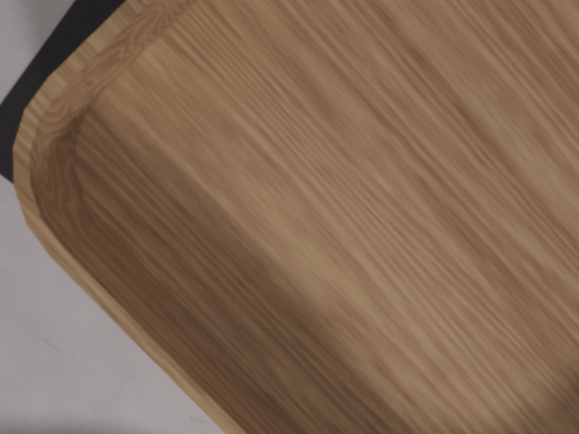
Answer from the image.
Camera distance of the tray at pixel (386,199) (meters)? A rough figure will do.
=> 0.22 m from the camera.
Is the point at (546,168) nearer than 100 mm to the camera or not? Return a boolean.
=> false
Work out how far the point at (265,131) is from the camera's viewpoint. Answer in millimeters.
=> Roughly 212 mm from the viewpoint.
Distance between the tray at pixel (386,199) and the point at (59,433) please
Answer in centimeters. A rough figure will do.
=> About 14 cm apart.
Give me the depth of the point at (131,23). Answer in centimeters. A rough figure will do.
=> Around 17 cm.
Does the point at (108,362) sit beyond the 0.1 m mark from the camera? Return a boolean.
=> true
